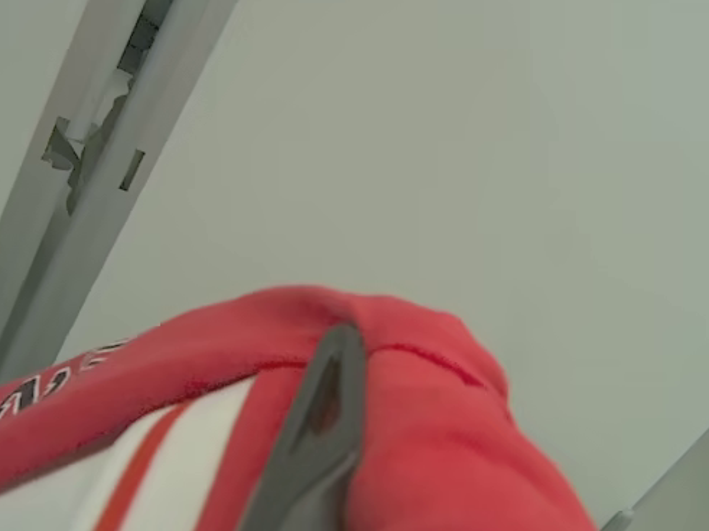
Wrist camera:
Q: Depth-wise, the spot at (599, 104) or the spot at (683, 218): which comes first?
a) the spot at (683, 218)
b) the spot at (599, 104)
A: b)
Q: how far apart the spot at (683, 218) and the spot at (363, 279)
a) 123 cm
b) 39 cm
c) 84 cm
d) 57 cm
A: b)
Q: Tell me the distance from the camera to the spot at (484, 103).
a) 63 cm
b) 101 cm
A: a)
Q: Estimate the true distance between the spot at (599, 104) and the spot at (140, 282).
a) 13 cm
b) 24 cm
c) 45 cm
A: c)
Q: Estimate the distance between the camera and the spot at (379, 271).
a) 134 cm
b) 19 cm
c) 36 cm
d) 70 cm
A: d)
